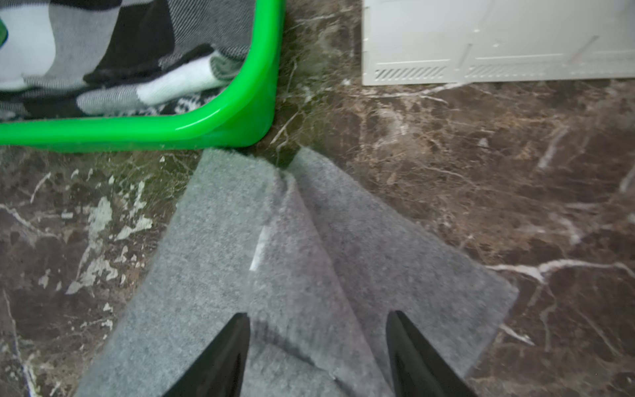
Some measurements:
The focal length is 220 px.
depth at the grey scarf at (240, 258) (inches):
7.0
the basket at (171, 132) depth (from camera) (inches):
5.6
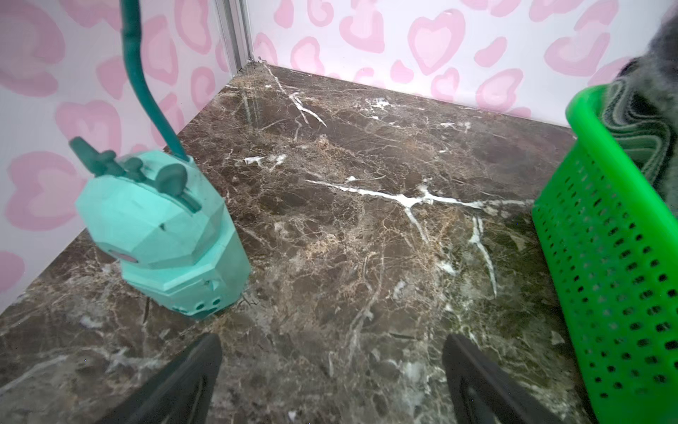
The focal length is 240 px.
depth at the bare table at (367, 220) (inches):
8.5
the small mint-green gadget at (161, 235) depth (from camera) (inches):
4.0
